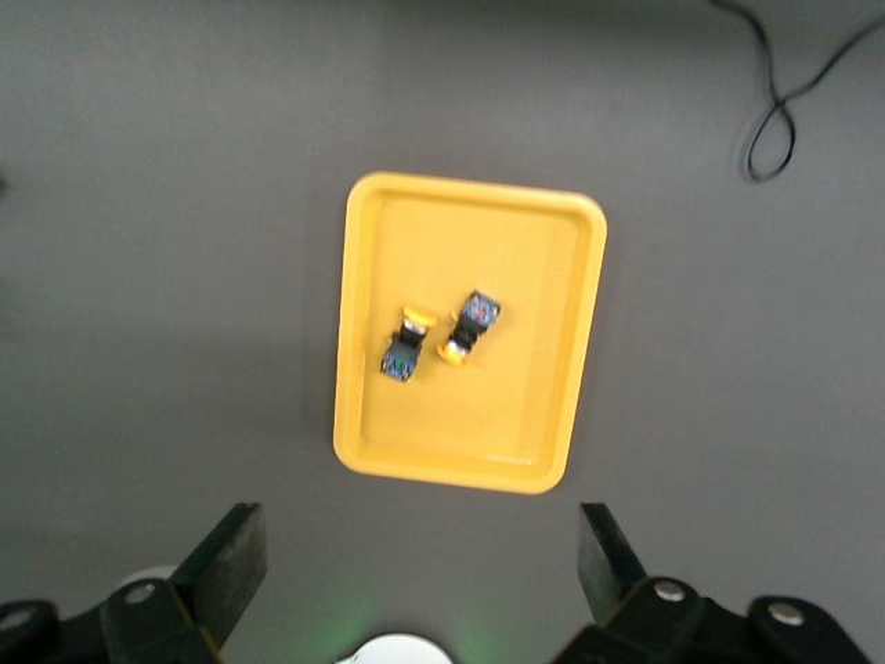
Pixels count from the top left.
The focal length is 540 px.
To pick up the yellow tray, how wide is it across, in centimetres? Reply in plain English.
To fit around the yellow tray, the fingers should spread 26.5 cm.

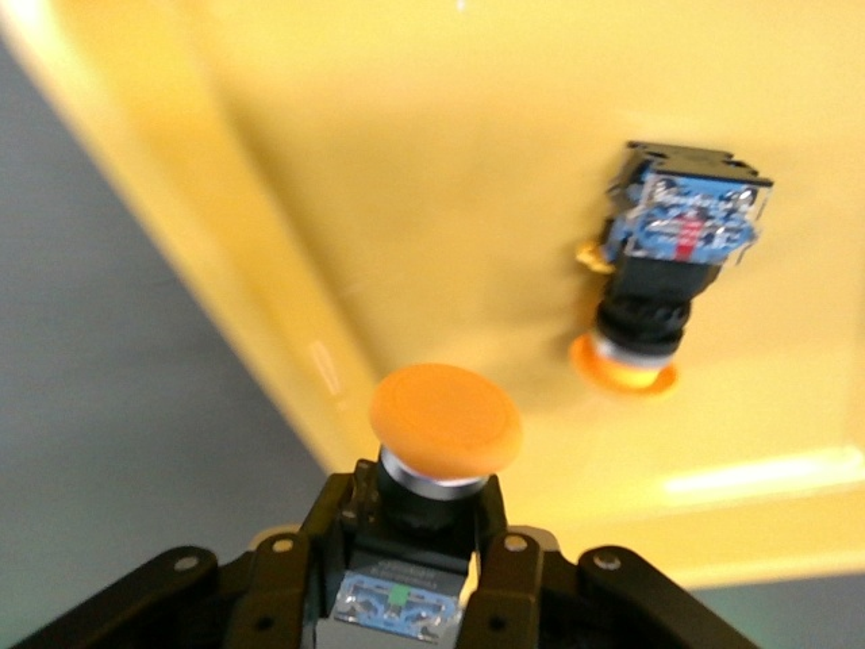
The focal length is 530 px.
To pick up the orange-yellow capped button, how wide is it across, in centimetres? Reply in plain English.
To fit around the orange-yellow capped button, the fingers should spread 3.8 cm.

